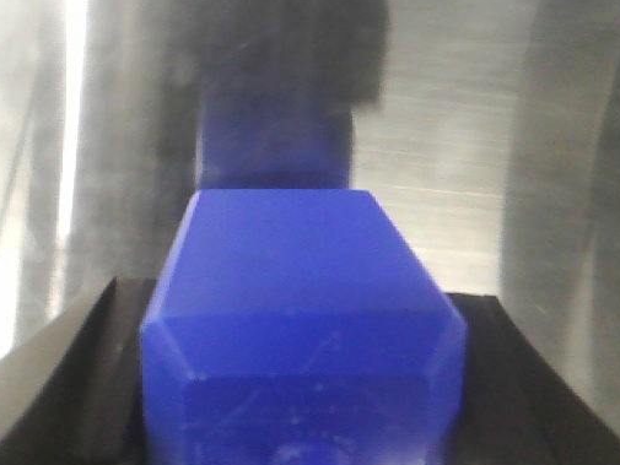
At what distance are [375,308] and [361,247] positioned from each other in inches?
0.87

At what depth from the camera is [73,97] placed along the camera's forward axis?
0.471ft

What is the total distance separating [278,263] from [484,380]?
34 millimetres

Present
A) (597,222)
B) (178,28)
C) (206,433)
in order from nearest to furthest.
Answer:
(206,433)
(178,28)
(597,222)

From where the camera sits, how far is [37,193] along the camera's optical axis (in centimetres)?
14.9

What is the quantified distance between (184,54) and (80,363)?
81mm

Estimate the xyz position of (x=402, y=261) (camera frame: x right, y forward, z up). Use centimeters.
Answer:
(1.4, 9.5, -0.4)

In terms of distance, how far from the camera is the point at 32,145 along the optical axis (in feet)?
0.475

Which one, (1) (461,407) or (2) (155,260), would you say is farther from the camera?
(2) (155,260)

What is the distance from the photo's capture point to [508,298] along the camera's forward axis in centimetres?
17.2

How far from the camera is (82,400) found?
0.085 metres

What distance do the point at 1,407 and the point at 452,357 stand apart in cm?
5.6

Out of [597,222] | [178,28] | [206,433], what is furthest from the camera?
[597,222]

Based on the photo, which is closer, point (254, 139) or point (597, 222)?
point (254, 139)

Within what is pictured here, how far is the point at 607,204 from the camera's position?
16.7cm

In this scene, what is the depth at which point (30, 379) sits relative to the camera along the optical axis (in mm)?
79

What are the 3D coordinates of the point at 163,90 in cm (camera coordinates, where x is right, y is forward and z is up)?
(-3.5, 14.5, 3.4)

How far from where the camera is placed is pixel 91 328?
96 millimetres

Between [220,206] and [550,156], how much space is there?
0.089 metres

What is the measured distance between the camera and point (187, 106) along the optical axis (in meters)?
0.147

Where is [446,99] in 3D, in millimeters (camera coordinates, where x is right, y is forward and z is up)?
(34, 152, 33)

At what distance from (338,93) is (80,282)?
0.082 meters

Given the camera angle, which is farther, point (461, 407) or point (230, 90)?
point (230, 90)
